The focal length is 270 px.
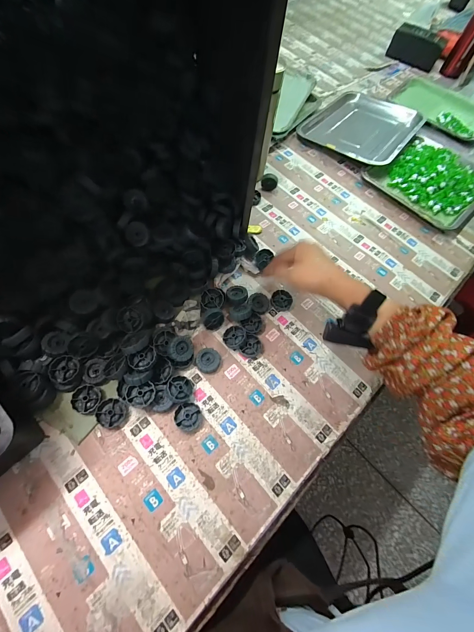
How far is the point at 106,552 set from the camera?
0.320 meters

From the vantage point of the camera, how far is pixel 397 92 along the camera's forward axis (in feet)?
2.773

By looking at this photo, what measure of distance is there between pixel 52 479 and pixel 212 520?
0.698 feet

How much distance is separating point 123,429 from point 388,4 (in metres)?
1.968

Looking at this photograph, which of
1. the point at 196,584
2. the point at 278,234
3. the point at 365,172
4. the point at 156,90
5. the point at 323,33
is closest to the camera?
the point at 196,584

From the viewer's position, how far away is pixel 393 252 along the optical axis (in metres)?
0.563

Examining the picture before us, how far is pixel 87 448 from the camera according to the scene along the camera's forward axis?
363mm

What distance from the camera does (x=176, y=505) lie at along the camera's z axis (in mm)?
346

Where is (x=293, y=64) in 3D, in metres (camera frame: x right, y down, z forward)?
(0.188, -0.843, 0.897)

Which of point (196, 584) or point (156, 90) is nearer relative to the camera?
point (196, 584)

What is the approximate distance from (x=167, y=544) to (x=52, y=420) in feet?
0.731

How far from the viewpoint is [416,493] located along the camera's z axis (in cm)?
101.1

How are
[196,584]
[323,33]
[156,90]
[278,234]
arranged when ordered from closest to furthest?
1. [196,584]
2. [156,90]
3. [278,234]
4. [323,33]

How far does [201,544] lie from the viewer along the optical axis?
1.088ft

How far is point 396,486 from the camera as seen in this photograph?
3.315ft

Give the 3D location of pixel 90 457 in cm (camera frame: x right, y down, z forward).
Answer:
(-19.7, 19.0, 36.0)

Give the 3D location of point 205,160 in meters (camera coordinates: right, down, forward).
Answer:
(-0.054, -0.270, 0.465)

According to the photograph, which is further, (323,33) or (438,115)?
(323,33)

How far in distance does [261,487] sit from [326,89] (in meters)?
1.097

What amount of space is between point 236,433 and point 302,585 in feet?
0.727

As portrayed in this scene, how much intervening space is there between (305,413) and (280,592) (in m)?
0.238

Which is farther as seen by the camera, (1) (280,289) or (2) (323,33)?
(2) (323,33)

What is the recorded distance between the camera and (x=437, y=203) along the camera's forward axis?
0.614 meters
